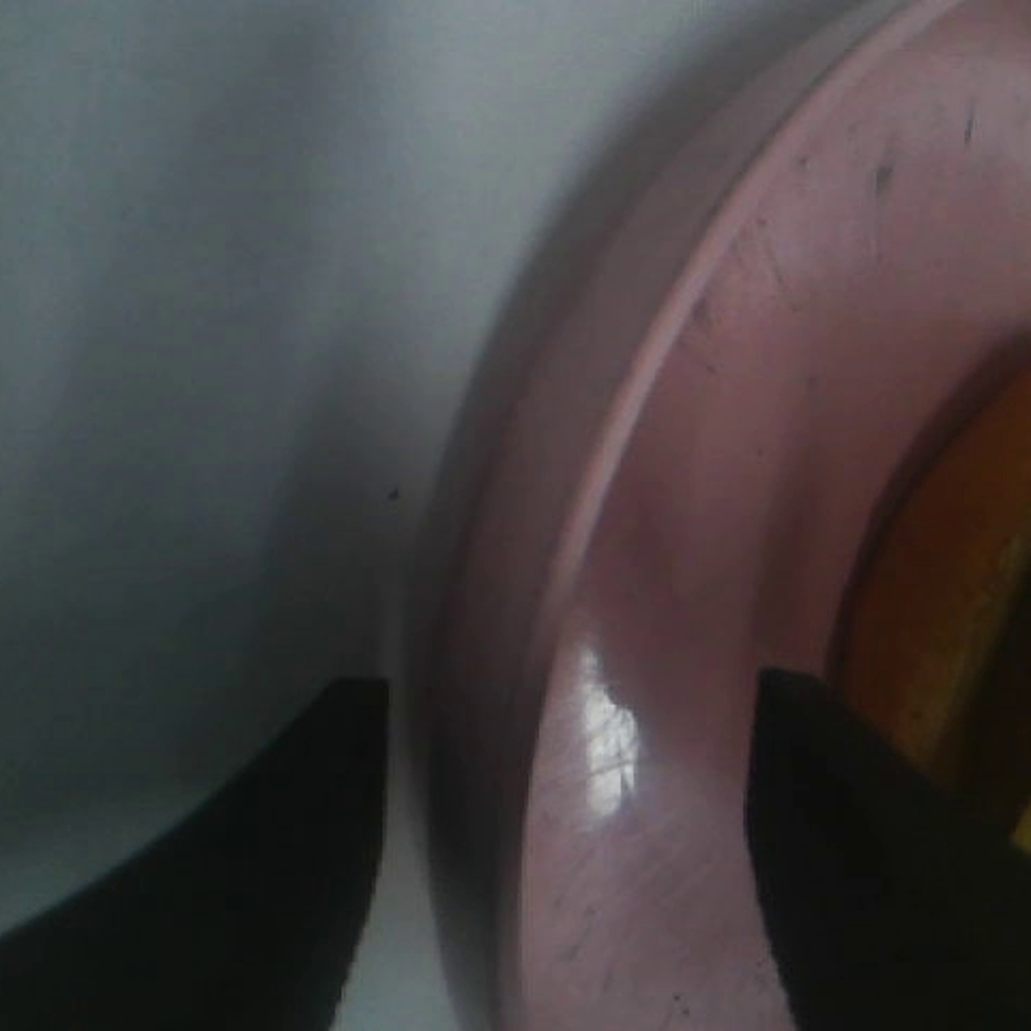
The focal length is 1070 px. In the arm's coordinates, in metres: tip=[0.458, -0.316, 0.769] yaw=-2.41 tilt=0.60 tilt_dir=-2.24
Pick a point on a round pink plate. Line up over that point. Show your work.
Round pink plate: at (613, 540)
Going straight down, the gripper lands at: (530, 721)
Offset right in the picture ≈ 0.011 m
Offset up in the picture ≈ 0.021 m
Picture right, in the arm's axes = (cos(yaw), sin(yaw)) = (cos(-2.41), sin(-2.41)) = (-0.744, -0.668)
Picture up, in the arm's axes = (-sin(yaw), cos(yaw)) = (0.668, -0.744)
Move = offset right × picture right + offset up × picture up = 0.011 × (-0.744, -0.668) + 0.021 × (0.668, -0.744) = (0.006, -0.023) m
Goal = tip + move = (0.458, -0.316) + (0.006, -0.023) = (0.464, -0.339) m
Length of the move = √(0.006² + (-0.023)²) = 0.024 m
Lined up already (within 0.02 m)? 0.024 ≥ 0.02, so no
